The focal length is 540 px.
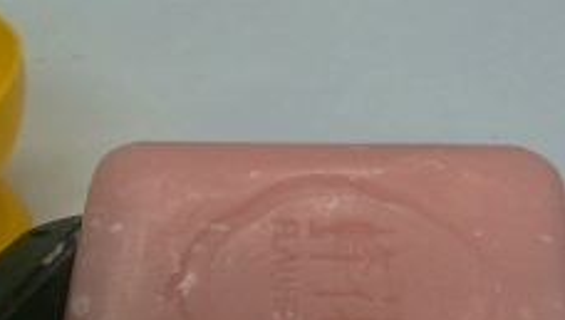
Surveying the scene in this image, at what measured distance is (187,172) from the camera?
8.1 cm

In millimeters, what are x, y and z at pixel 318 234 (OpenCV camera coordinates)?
(5, 11, 76)

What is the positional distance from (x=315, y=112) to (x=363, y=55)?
3.6 cm

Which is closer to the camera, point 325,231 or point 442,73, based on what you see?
point 325,231

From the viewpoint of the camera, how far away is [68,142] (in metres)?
0.183

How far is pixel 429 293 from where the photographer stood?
7.2 cm

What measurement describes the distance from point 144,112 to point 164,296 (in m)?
0.131

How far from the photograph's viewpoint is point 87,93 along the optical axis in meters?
0.197

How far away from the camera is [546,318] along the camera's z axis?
2.81 inches

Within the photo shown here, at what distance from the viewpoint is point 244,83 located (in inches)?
8.02

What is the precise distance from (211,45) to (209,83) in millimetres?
20

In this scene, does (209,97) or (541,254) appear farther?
(209,97)

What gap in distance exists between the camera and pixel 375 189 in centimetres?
8.0

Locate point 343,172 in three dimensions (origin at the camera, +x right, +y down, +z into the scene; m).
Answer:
(0.009, 0.002, 0.081)

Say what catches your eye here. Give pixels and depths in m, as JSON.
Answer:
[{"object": "white table", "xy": [380, 28], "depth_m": 0.225}]

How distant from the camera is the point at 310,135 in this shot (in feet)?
0.623

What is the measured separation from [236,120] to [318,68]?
40mm
